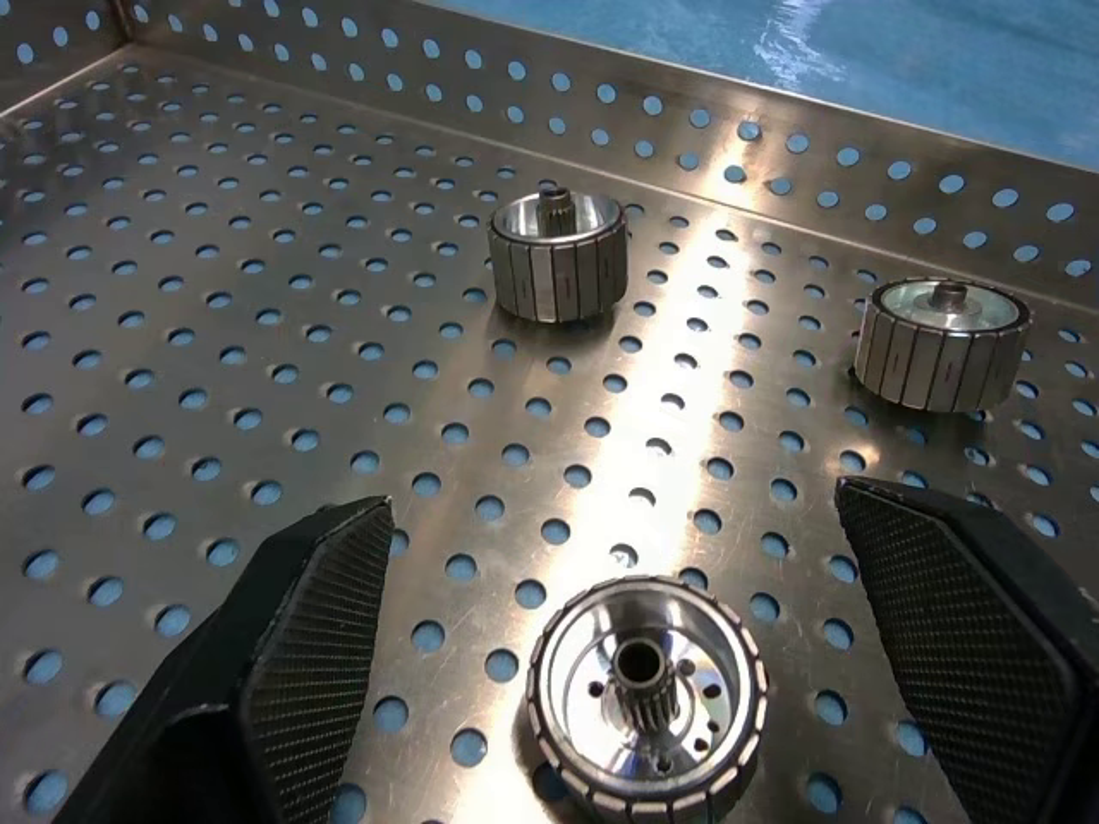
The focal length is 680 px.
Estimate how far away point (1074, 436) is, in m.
0.174
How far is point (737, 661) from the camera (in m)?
0.110
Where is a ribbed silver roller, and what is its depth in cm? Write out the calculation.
Location: (940, 342)
Edges: (929, 409), (954, 283)
Size in the image = √((954 − 929)² + (409 − 283)²) = 128 px
Physical size ≈ 3.0 cm
Distance = focal length × physical size ÷ size in the image = 680 × 3.0 ÷ 128 = 15.9 cm
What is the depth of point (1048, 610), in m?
0.064
